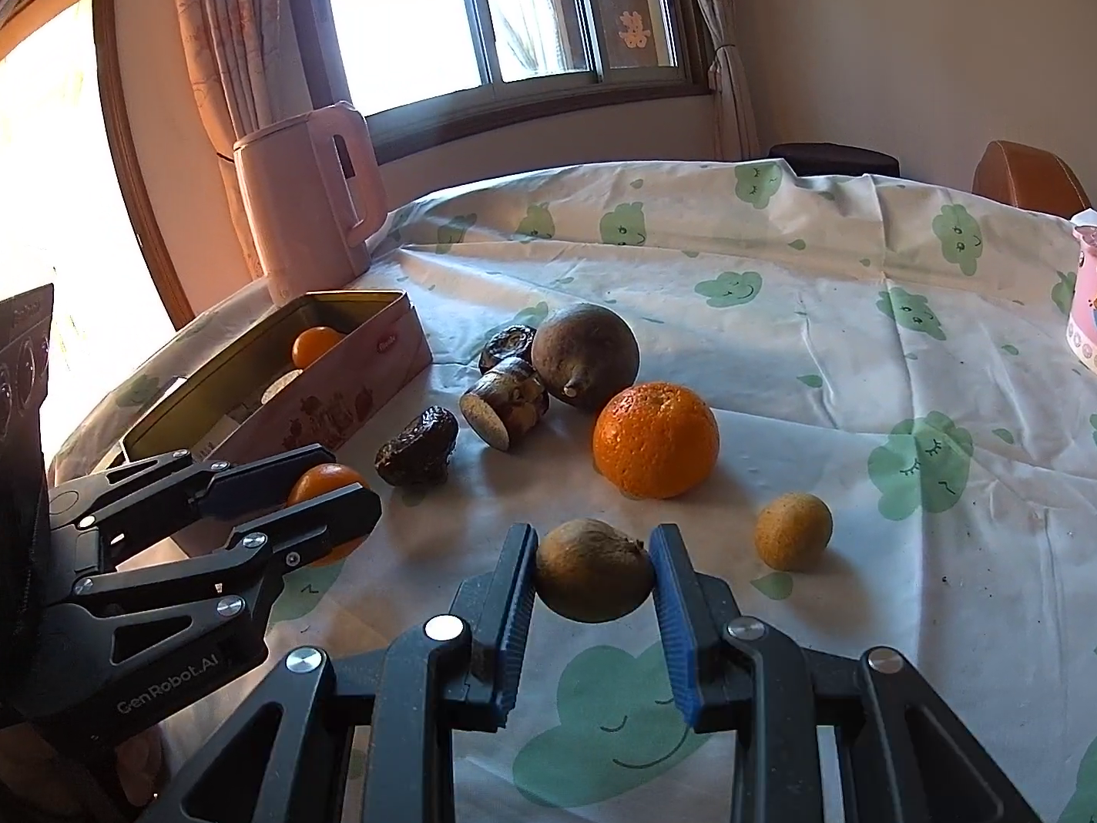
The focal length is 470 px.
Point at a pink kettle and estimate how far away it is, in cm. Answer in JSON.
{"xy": [307, 173], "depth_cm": 39.8}
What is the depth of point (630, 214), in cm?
38.4
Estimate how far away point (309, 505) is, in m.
0.13
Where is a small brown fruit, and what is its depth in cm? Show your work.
Location: (594, 574)
Edge pixels: (539, 543), (642, 602)
Apparent size = sqrt((642 - 539)**2 + (602 - 543)**2) = 119 px
True size ~ 2.8 cm
Depth = focal length * true size / apparent size = 470 * 2.8 / 119 = 11.1 cm
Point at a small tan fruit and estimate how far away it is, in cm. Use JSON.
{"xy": [796, 525], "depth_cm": 13.2}
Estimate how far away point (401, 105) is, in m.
1.08
